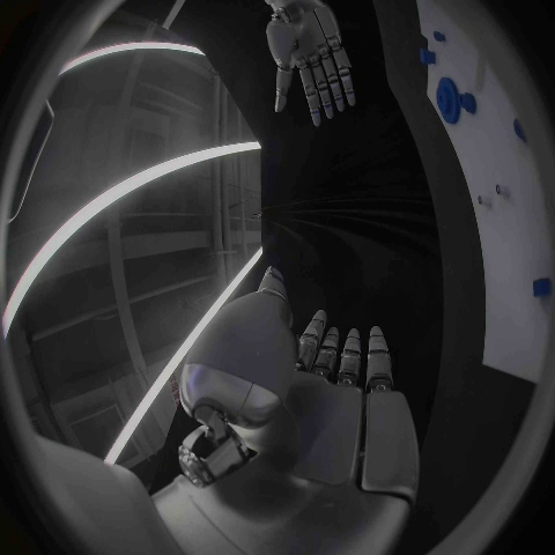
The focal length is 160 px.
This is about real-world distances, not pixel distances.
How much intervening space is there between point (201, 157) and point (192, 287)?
5.159ft

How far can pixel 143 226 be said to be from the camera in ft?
5.211

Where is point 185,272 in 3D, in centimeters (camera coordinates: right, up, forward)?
(-144.7, 9.0, 215.7)

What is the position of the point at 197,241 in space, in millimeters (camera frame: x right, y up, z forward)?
(-1205, 451, 2078)

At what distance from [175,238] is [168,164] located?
0.933 meters

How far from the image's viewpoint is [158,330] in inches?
77.17

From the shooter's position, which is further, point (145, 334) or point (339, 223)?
point (145, 334)

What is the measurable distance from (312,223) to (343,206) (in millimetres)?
247

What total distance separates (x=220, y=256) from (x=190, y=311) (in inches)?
36.82

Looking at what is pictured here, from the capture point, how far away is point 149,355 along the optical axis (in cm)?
178.1

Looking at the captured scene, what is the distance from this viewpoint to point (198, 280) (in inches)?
87.35

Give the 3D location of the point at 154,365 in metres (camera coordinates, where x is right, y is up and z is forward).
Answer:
(-1.827, -1.010, 1.716)

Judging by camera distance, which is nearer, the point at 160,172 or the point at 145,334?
the point at 160,172

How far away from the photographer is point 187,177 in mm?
2015

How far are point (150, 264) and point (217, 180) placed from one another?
1.353m

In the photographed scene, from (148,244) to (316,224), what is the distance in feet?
6.435

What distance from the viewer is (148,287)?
5.646 ft

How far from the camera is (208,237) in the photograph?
7.305ft

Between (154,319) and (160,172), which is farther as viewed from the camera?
(154,319)

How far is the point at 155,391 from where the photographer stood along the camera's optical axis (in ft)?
3.624

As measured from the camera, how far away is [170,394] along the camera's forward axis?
1814 mm
